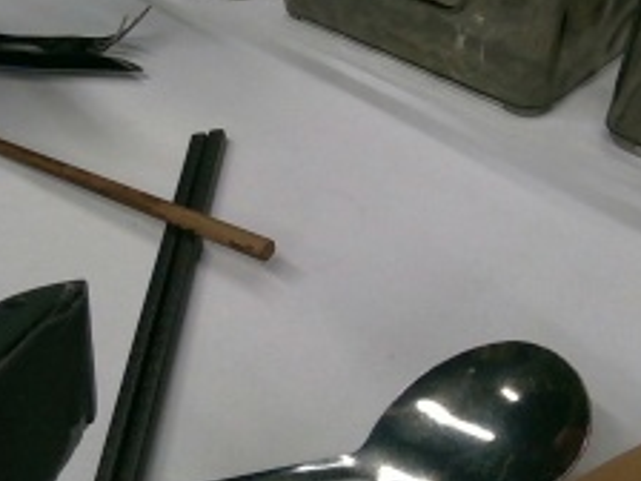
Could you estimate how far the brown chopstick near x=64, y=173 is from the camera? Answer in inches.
approximately 9.1 inches
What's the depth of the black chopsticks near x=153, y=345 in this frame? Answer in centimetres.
approximately 17.3 centimetres
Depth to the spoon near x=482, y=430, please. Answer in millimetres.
approximately 131 millimetres
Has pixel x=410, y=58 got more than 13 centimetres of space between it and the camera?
yep
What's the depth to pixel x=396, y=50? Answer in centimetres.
approximately 26.4 centimetres
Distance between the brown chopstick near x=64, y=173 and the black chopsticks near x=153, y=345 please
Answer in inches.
approximately 3.7 inches
